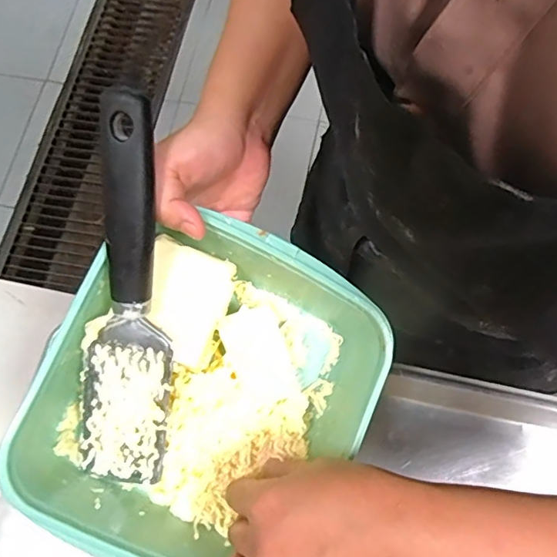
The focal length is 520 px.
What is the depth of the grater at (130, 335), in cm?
30.6
